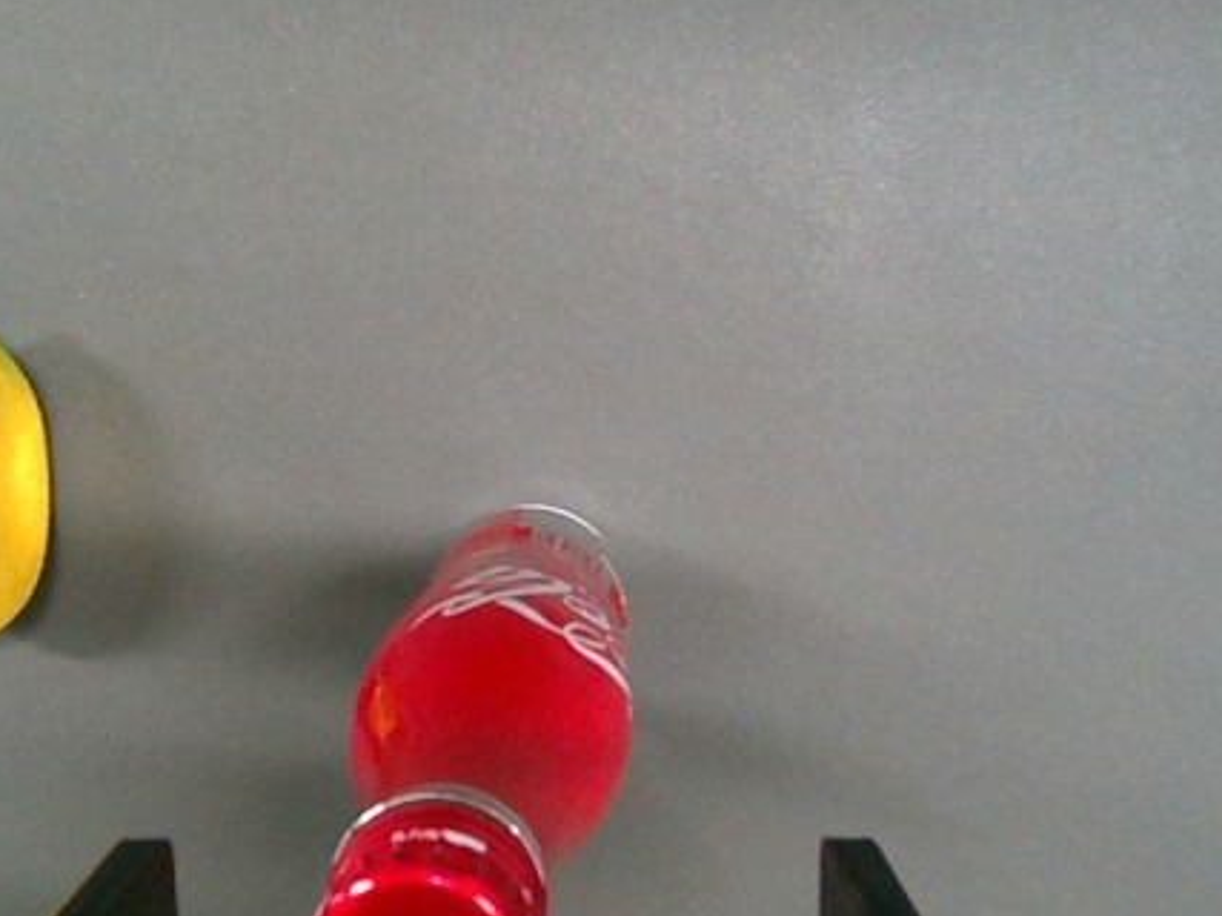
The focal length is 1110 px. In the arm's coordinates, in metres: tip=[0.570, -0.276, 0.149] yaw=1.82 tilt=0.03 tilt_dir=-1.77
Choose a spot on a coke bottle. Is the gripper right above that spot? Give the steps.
Coke bottle: at (487, 742)
Spot straight below the gripper: (485, 860)
Error right in the picture ≈ 0.001 m
Error up in the picture ≈ 0.015 m
Picture right, in the arm's axes = (cos(yaw), sin(yaw)) = (cos(1.82), sin(1.82)) = (-0.247, 0.969)
Picture up, in the arm's axes = (-sin(yaw), cos(yaw)) = (-0.969, -0.247)
Move = error right × picture right + error up × picture up = 0.001 × (-0.247, 0.969) + 0.015 × (-0.969, -0.247) = (-0.015, -0.003) m
New position = tip + move = (0.570, -0.276) + (-0.015, -0.003) = (0.555, -0.279) m
Length of the move = √((-0.015)² + (-0.003)²) = 0.015 m
Lined up (within 0.02 m)? 0.015 < 0.02, so yes
